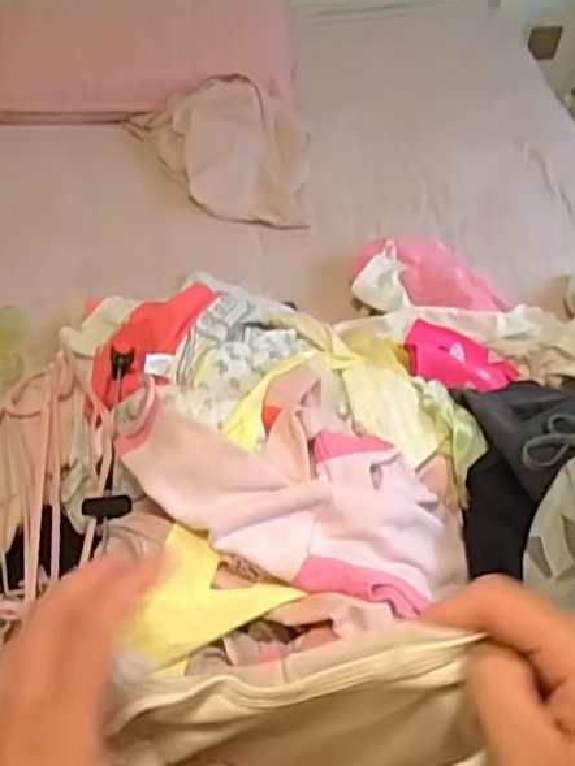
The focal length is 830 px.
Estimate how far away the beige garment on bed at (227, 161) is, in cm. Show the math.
Endpoints: (125, 125), (304, 125)
Real size ≈ 34.1 cm
Size in the image = 304 − 125 = 179 px
Depth = focal length × real size ÷ size in the image = 830 × 34.1 ÷ 179 = 158.1 cm
